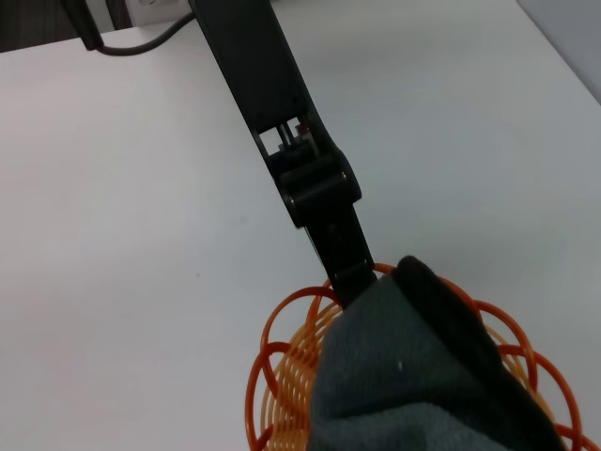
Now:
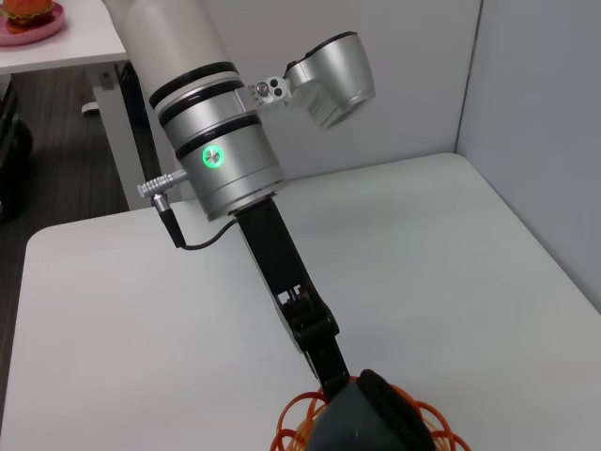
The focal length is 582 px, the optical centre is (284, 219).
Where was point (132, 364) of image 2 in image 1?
[82, 230]
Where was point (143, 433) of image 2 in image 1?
[96, 316]
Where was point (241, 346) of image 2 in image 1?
[222, 210]
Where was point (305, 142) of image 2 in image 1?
out of view
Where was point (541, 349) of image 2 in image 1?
out of view
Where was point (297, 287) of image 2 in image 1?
[293, 124]
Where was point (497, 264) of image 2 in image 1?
[553, 108]
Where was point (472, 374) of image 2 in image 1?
[517, 247]
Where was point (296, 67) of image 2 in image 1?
out of view
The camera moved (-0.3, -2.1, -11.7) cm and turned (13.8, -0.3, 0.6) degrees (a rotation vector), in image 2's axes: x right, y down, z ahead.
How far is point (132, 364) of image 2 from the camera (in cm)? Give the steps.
Same point in image 1: (82, 230)
Lens distortion: small
Corrected for the turn = (82, 230) rotated by (-13.8, 0.3, -0.6) degrees = (79, 376)
Parallax in x = 79 − 132 = -53 px
Pixels from centre = 79 − 284 = -205 px
Depth = (focal length × move right − pixels from centre × move ahead) / parallax = (582 × (-0.3) − (-205) × (-11.7)) / (-53) = (-174.6 − 2398.5) / (-53) = -2573.1 / (-53) = 48.5 cm
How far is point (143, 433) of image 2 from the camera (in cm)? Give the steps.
Same point in image 1: (96, 316)
Lens distortion: small
Corrected for the turn = (96, 316) rotated by (-13.8, 0.3, -0.6) degrees = (87, 471)
Parallax in x = 87 − 143 = -56 px
Pixels from centre = 87 − 284 = -197 px
Depth = (focal length × move right − pixels from centre × move ahead) / parallax = (582 × (-0.3) − (-197) × (-11.7)) / (-56) = (-174.6 − 2304.9) / (-56) = -2479.5 / (-56) = 44.3 cm
